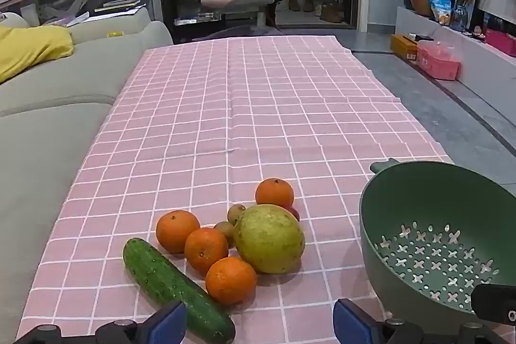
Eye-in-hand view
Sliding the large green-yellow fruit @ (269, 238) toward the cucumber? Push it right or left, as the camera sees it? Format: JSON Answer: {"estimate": "left"}
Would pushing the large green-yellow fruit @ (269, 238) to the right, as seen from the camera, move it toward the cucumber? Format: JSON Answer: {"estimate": "no"}
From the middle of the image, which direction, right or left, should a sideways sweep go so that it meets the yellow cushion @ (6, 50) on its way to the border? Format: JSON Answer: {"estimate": "left"}
